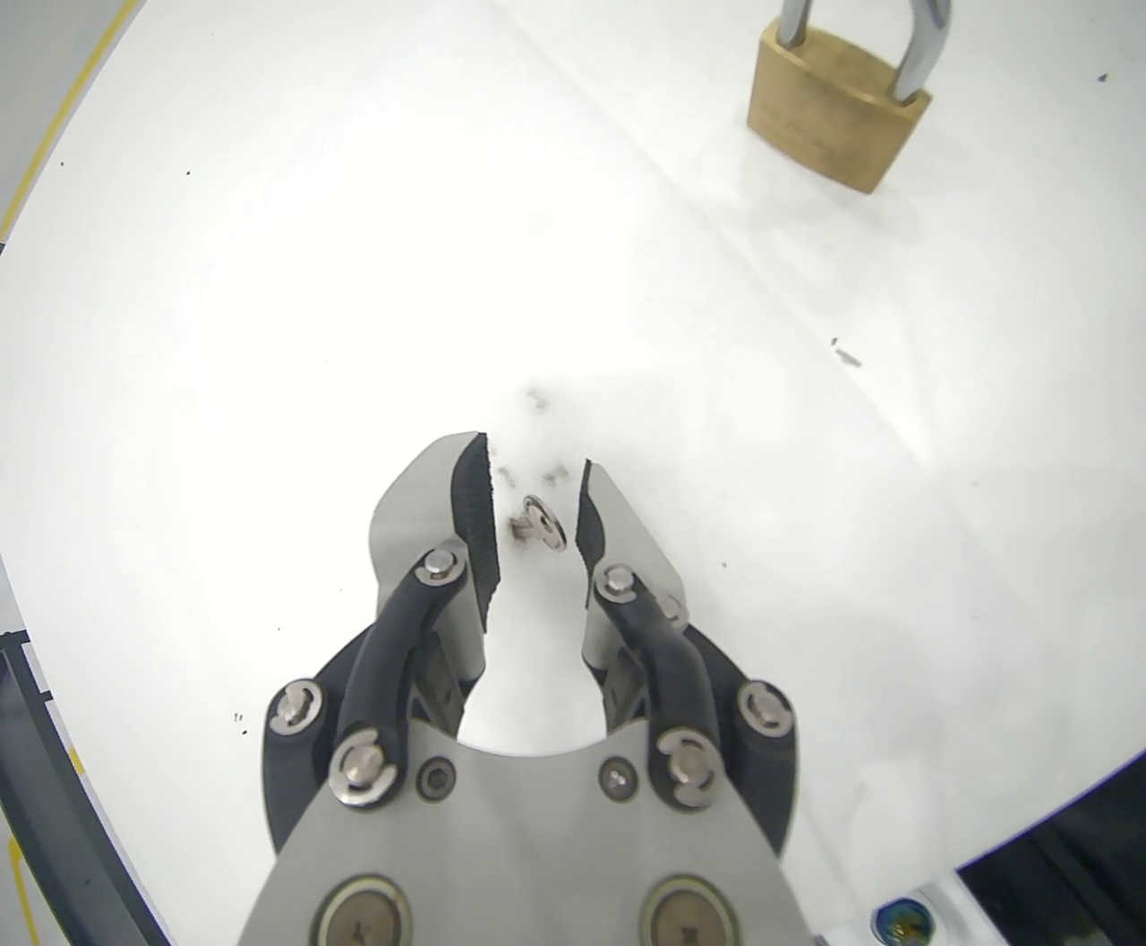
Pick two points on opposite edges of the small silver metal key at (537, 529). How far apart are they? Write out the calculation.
True size: about 1.9 cm
Edges: (519, 511), (559, 551)
Apparent size = sqrt((559 - 519)^2 + (551 - 511)^2) = 57 px
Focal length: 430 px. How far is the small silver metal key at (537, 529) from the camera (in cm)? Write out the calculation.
Distance from the camera = focal length * true size / apparent size = 430 * 1.9 / 57 = 14.3 cm
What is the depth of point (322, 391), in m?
0.176
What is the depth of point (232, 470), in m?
0.191
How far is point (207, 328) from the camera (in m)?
0.200
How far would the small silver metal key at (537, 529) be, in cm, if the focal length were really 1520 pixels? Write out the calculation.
Distance from the camera = focal length * true size / apparent size = 1520 * 1.9 / 57 = 50.7 cm
